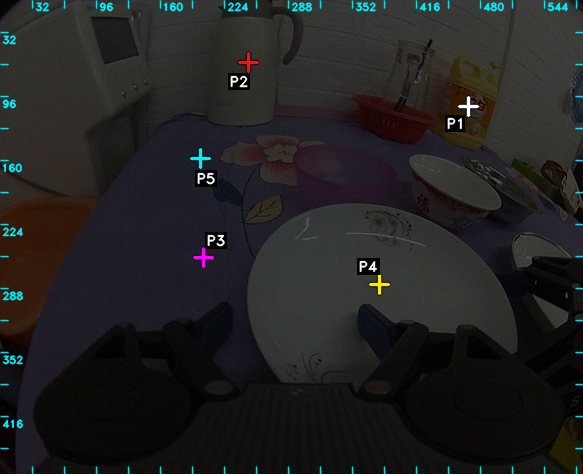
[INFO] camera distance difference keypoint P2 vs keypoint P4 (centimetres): 20.2
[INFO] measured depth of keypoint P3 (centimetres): 19.5
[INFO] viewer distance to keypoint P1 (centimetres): 51.2
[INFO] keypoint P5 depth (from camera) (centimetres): 32.5
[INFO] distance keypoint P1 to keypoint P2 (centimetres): 51.8
